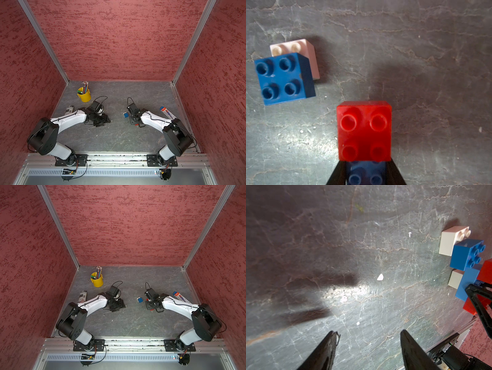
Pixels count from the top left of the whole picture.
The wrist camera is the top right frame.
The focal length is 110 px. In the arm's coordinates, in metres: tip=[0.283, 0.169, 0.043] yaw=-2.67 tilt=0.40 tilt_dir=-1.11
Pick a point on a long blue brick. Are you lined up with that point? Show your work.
Long blue brick: at (366, 176)
Where the gripper would land: (363, 164)
Gap right in the picture: about 0.001 m
Gap up in the picture: about 0.000 m
Picture right, in the arm's axes = (cos(yaw), sin(yaw)) = (cos(-2.67), sin(-2.67)) = (-0.891, -0.454)
Picture up, in the arm's axes = (-sin(yaw), cos(yaw)) = (0.454, -0.891)
Move = gap right * picture right + gap up * picture up = 0.001 * (-0.891, -0.454) + 0.000 * (0.454, -0.891) = (-0.001, 0.000) m
Goal = tip + move = (0.283, 0.169) + (-0.001, 0.000) = (0.282, 0.169) m
Distance to move = sqrt((-0.001)^2 + 0.000^2) = 0.001 m
Lined up (within 0.02 m)? 0.001 < 0.02, so yes
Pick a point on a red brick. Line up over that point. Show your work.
Red brick: at (364, 130)
Where the gripper would land: (363, 164)
Gap right in the picture: about 0.000 m
Gap up in the picture: about 0.035 m
Picture right, in the arm's axes = (cos(yaw), sin(yaw)) = (cos(-2.67), sin(-2.67)) = (-0.891, -0.454)
Picture up, in the arm's axes = (-sin(yaw), cos(yaw)) = (0.454, -0.891)
Move = gap right * picture right + gap up * picture up = 0.000 * (-0.891, -0.454) + 0.035 * (0.454, -0.891) = (0.016, -0.031) m
Goal = tip + move = (0.283, 0.169) + (0.016, -0.031) = (0.299, 0.138) m
Distance to move = sqrt(0.016^2 + (-0.031)^2) = 0.035 m
Lined up before the move (within 0.02 m)? 0.035 >= 0.02, so no
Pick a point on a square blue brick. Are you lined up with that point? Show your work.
Square blue brick: at (284, 79)
Where the gripper would land: (363, 164)
Gap right in the picture: about -0.059 m
Gap up in the picture: about 0.064 m
Picture right, in the arm's axes = (cos(yaw), sin(yaw)) = (cos(-2.67), sin(-2.67)) = (-0.891, -0.454)
Picture up, in the arm's axes = (-sin(yaw), cos(yaw)) = (0.454, -0.891)
Move = gap right * picture right + gap up * picture up = -0.059 * (-0.891, -0.454) + 0.064 * (0.454, -0.891) = (0.082, -0.030) m
Goal = tip + move = (0.283, 0.169) + (0.082, -0.030) = (0.365, 0.139) m
Distance to move = sqrt(0.082^2 + (-0.030)^2) = 0.087 m
Lined up (within 0.02 m)? 0.087 >= 0.02, so no
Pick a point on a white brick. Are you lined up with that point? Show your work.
White brick: at (309, 52)
Where the gripper would land: (363, 164)
Gap right in the picture: about -0.050 m
Gap up in the picture: about 0.089 m
Picture right, in the arm's axes = (cos(yaw), sin(yaw)) = (cos(-2.67), sin(-2.67)) = (-0.891, -0.454)
Picture up, in the arm's axes = (-sin(yaw), cos(yaw)) = (0.454, -0.891)
Move = gap right * picture right + gap up * picture up = -0.050 * (-0.891, -0.454) + 0.089 * (0.454, -0.891) = (0.085, -0.057) m
Goal = tip + move = (0.283, 0.169) + (0.085, -0.057) = (0.368, 0.112) m
Distance to move = sqrt(0.085^2 + (-0.057)^2) = 0.102 m
Lined up (within 0.02 m)? 0.102 >= 0.02, so no
